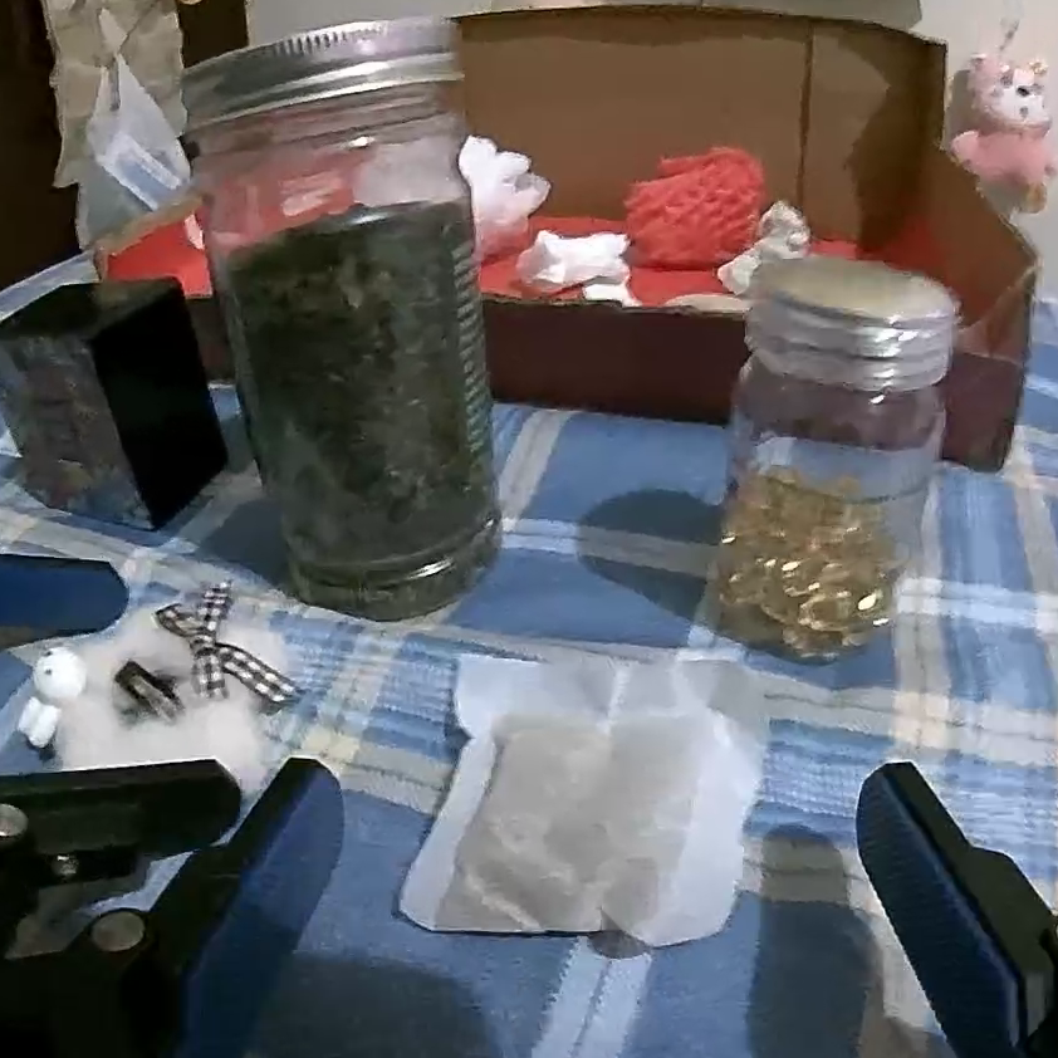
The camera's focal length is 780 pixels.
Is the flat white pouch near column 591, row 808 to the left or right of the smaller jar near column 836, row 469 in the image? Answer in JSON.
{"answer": "left"}

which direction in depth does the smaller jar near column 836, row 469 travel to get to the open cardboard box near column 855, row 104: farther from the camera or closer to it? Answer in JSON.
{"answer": "farther"}

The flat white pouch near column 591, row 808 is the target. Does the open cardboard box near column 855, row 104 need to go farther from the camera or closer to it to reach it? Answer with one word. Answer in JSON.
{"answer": "closer"}

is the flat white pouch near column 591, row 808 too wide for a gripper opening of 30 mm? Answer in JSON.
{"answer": true}

